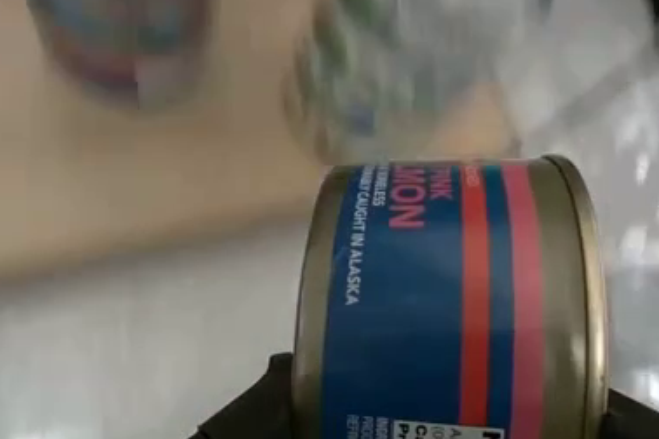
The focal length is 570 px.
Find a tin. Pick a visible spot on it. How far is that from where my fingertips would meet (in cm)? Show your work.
Where the fingertips would meet: pixel (418, 388), depth ≈ 11.0 cm
Tin: pixel (448, 382), depth ≈ 7.8 cm
Forward = object depth − fingertip depth = 7.8 − 11.0 = -3.2 cm
Right of the fingertips ≈ 0.1 cm
Down from the fingertips ≈ -0.6 cm
Distance = √(forward² + right² + down²) = √((-3.2)² + 0.1² + (-0.6)²) = 3.3 cm
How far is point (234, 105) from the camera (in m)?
0.286
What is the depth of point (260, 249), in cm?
32.5
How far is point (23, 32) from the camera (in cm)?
25.3
